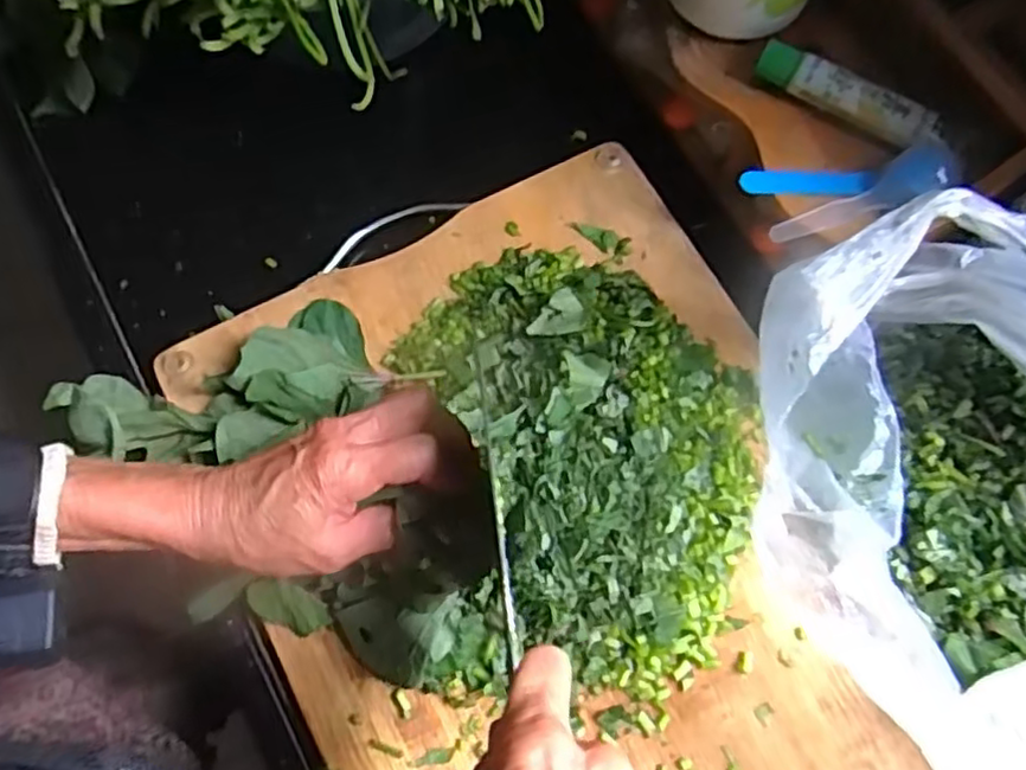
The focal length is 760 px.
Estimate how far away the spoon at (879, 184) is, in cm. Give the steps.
Edges: (742, 191), (954, 154)
Actual span across the view ≈ 12.1 cm
Apparent span = √((954 − 742)² + (191 − 154)²) = 215 px
Depth = focal length × actual span / apparent span = 760 × 12.1 / 215 = 42.8 cm
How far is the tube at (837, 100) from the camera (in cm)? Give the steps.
Edges: (762, 50), (938, 137)
Actual span across the view ≈ 11.2 cm
Apparent span = √((938 − 762)² + (137 − 50)²) = 196 px
Depth = focal length × actual span / apparent span = 760 × 11.2 / 196 = 43.4 cm
